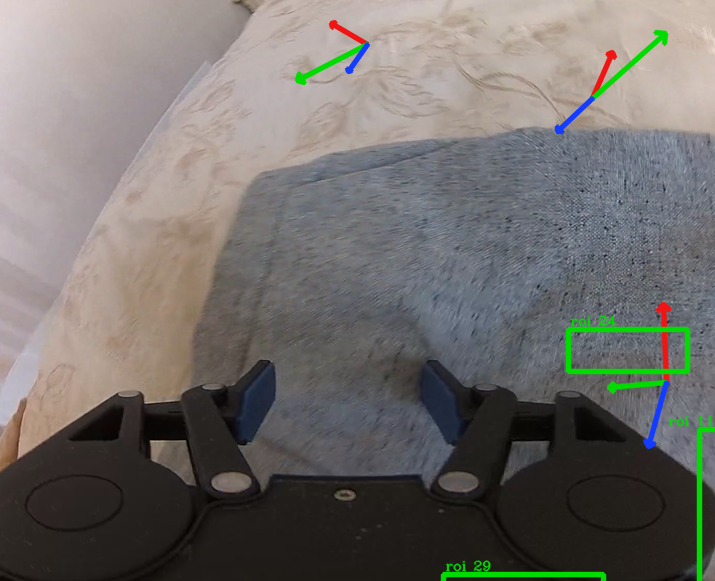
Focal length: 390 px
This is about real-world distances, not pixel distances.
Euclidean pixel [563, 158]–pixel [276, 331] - 0.169 m
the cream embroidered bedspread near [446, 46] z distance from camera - 0.231 m
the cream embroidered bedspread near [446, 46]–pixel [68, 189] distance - 1.111 m
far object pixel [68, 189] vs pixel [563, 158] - pixel [68, 189]
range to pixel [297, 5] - 0.440 m
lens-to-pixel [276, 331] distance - 0.197 m
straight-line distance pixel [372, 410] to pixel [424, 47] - 0.249 m
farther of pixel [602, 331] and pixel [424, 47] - pixel [424, 47]
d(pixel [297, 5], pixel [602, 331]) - 0.561 m
